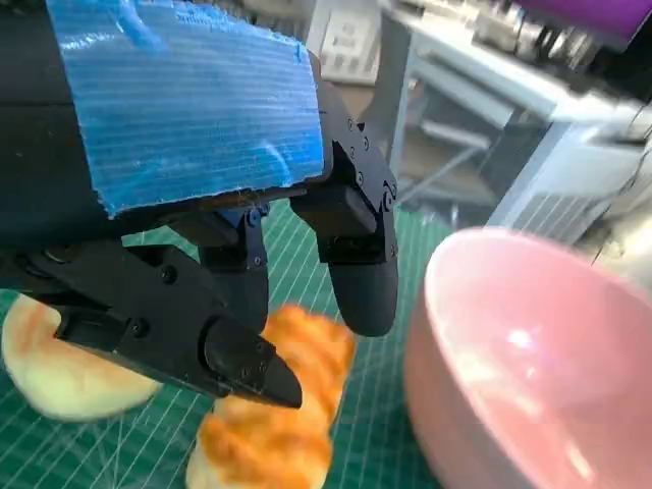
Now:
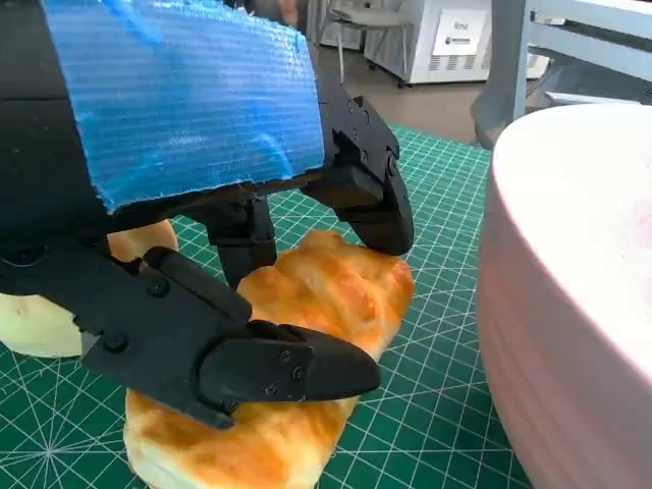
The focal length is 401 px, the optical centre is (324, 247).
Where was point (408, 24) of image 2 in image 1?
[299, 19]
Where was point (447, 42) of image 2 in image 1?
[335, 42]
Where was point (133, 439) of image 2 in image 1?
[235, 486]
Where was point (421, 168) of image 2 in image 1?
hidden
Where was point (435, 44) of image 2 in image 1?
[324, 41]
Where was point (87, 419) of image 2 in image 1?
[132, 466]
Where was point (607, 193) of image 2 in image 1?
[473, 282]
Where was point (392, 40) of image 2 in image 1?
[283, 29]
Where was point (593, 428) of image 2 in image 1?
[473, 455]
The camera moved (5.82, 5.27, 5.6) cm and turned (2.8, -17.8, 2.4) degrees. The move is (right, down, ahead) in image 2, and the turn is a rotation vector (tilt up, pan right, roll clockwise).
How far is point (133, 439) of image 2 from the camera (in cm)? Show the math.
In image 1: (235, 486)
Lens distortion: small
Without the rotation = (235, 486) rotated by (-2.8, 17.8, -2.4) degrees = (371, 510)
Parallax in x = 371 - 133 = 238 px
Pixels from centre = 371 - 324 = 47 px
Depth = (focal length * move right - pixels from centre * move ahead) / parallax = (401 * 5.82 - 47 * 5.6) / 238 = (2333.82 - 263.2) / 238 = 2070.62 / 238 = 8.7 cm
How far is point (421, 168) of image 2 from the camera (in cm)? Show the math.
In image 1: hidden, so can't triangulate
Depth by eye: about 31.4 cm
